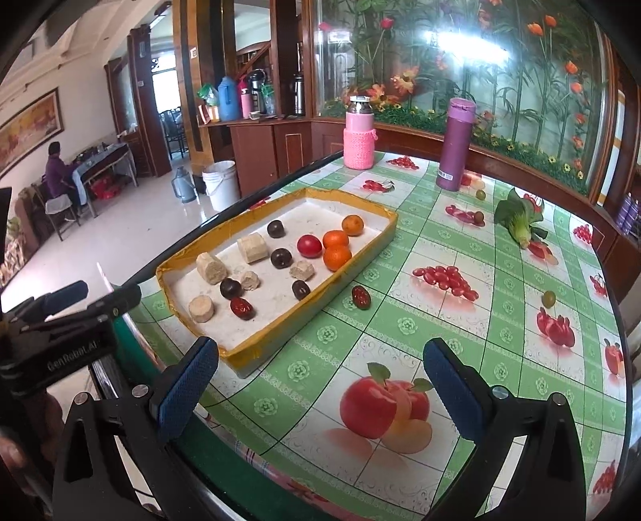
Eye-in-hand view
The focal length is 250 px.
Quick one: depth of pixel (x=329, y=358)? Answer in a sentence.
The camera is separated from pixel (x=329, y=358) by 8.8 in.
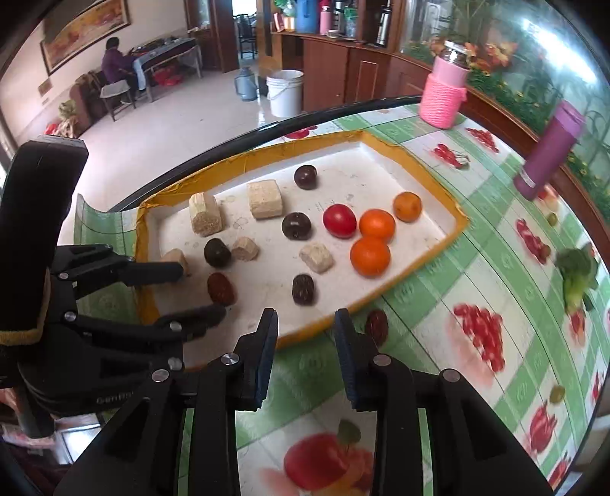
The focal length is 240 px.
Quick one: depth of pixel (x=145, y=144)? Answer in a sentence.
The camera is separated from pixel (x=145, y=144) by 65.0 in.
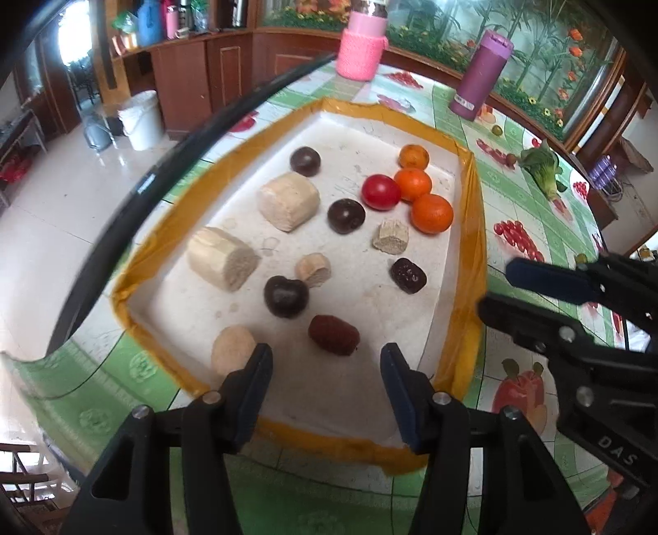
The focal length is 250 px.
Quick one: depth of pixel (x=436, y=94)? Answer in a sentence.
The camera is separated from pixel (x=436, y=94) by 16.0 in.
